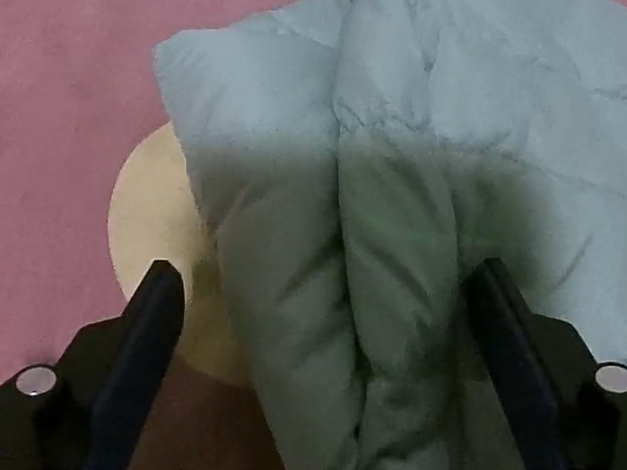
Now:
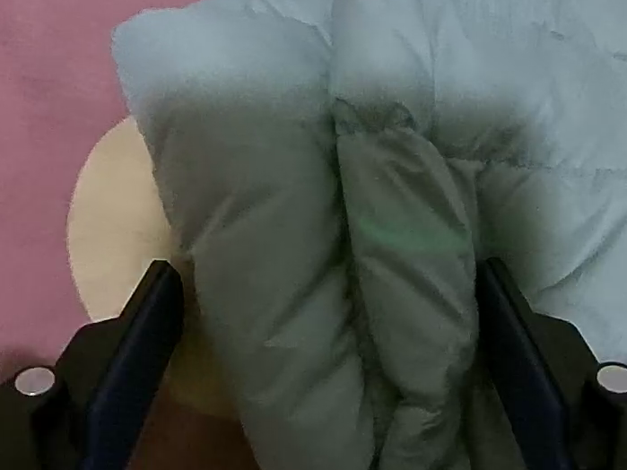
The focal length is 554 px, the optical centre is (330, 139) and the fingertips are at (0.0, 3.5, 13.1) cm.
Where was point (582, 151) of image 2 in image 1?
[563, 171]
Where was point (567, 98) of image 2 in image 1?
[550, 123]
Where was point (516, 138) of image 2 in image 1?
[501, 153]
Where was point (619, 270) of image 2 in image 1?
[603, 280]
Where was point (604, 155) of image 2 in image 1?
[584, 177]
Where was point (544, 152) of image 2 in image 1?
[527, 168]
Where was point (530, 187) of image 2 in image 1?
[516, 198]
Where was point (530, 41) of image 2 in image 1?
[518, 72]
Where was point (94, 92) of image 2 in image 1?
[137, 99]
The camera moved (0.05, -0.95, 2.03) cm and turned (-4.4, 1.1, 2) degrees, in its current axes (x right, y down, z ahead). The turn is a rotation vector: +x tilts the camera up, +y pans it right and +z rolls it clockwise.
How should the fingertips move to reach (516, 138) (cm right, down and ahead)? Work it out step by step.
Match in image 1: (501, 153)
Lens distortion: small
Without the rotation = (501, 153) rotated by (4.4, -1.1, -2) degrees = (489, 105)
Parallax in y = 105 - 138 = -33 px
Pixels from centre = 105 - 139 = -34 px
Depth = (focal length * move down - pixels from centre * move ahead) / parallax = (554 * (-0.95) - (-34) * 2.03) / (-33) = (-526.3 - (-69.02)) / (-33) = -457.28 / (-33) = 13.9 cm
Right of the camera ~ 4.8 cm
Down from the camera ~ 0.0 cm
From the fingertips = (right, down, depth) - fingertips = (4.8, 0.0, 13.9) - (0.0, 3.5, 13.1) = (4.8, -3.5, 0.8) cm
Would the fingertips close on that exact spot? no
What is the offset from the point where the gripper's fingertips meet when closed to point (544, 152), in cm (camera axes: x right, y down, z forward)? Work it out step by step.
Match in image 1: (527, 168)
Lens distortion: small
Without the rotation = (527, 168) rotated by (4.4, -1.1, -2) degrees = (515, 119)
Parallax in y = 119 - 152 = -33 px
Pixels from centre = 119 - 139 = -20 px
Depth = (focal length * move down - pixels from centre * move ahead) / parallax = (554 * (-0.95) - (-20) * 2.03) / (-33) = (-526.3 - (-40.6)) / (-33) = -485.7 / (-33) = 14.7 cm
Right of the camera ~ 6.0 cm
Down from the camera ~ 0.4 cm
From the fingertips = (right, down, depth) - fingertips = (6.0, 0.4, 14.7) - (0.0, 3.5, 13.1) = (6.0, -3.1, 1.6) cm
Would the fingertips close on that exact spot? no
